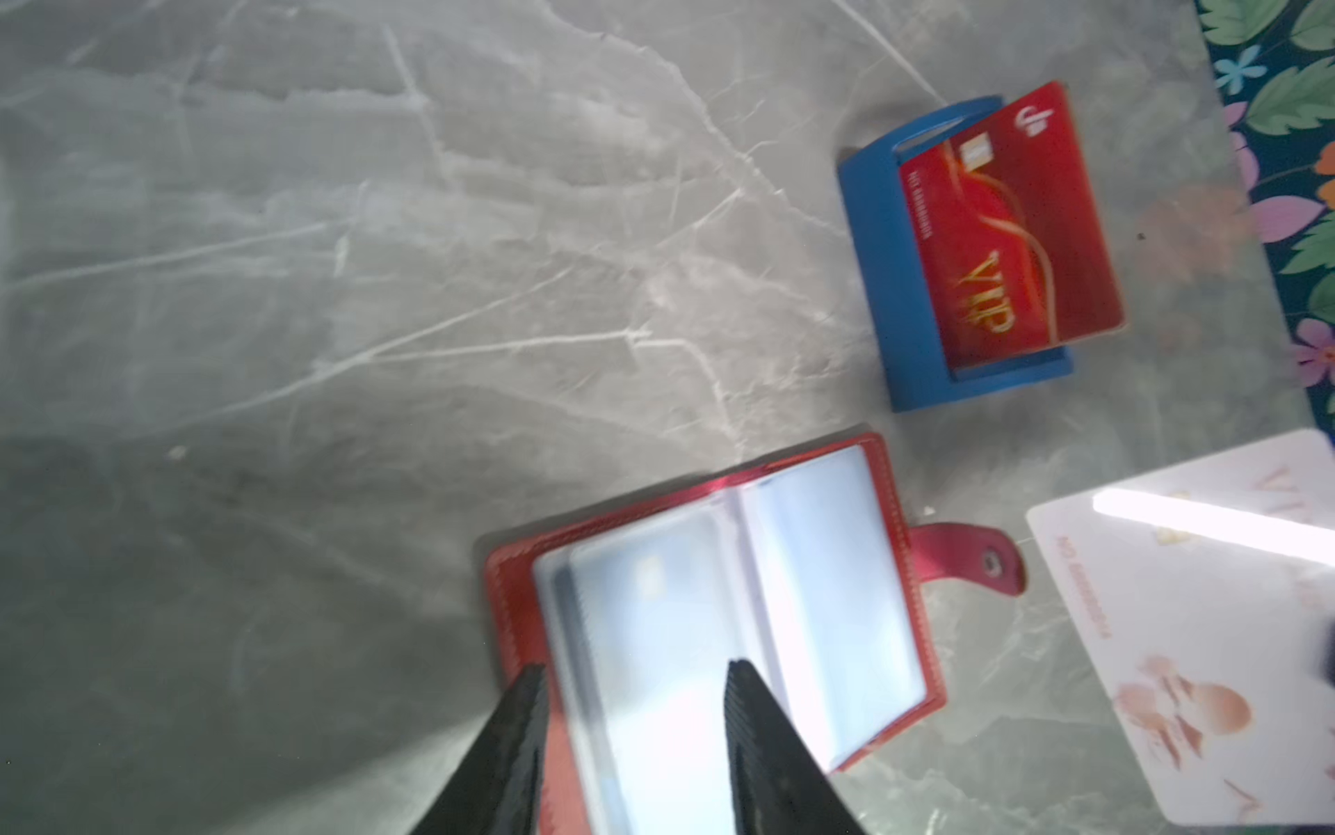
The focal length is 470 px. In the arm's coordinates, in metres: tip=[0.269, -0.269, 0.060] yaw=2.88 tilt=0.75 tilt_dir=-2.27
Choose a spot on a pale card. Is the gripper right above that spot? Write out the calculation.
Pale card: at (1191, 614)
Going straight down, the gripper lands at: (575, 636)
Offset right in the picture: about 0.126 m
Offset up in the picture: about 0.010 m
Picture right, in the arm's axes = (cos(yaw), sin(yaw)) = (cos(2.88), sin(2.88)) = (-0.966, 0.259)
Picture up, in the arm's axes = (-sin(yaw), cos(yaw)) = (-0.259, -0.966)
Move = offset right * picture right + offset up * picture up = 0.126 * (-0.966, 0.259) + 0.010 * (-0.259, -0.966) = (-0.124, 0.023) m
Target = tip + move = (0.269, -0.269) + (-0.124, 0.023) = (0.145, -0.246) m
Length of the move = sqrt((-0.124)^2 + 0.023^2) = 0.126 m
Lined up (within 0.02 m)? 0.126 >= 0.02, so no
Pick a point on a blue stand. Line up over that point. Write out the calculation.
Blue stand: at (877, 275)
Going straight down, the gripper lands at: (575, 636)
Offset right in the picture: about 0.126 m
Offset up in the picture: about 0.126 m
Picture right, in the arm's axes = (cos(yaw), sin(yaw)) = (cos(2.88), sin(2.88)) = (-0.966, 0.259)
Picture up, in the arm's axes = (-sin(yaw), cos(yaw)) = (-0.259, -0.966)
Move = offset right * picture right + offset up * picture up = 0.126 * (-0.966, 0.259) + 0.126 * (-0.259, -0.966) = (-0.154, -0.089) m
Target = tip + move = (0.269, -0.269) + (-0.154, -0.089) = (0.115, -0.358) m
Length of the move = sqrt((-0.154)^2 + (-0.089)^2) = 0.178 m
Lined up before the move (within 0.02 m)? 0.178 >= 0.02, so no
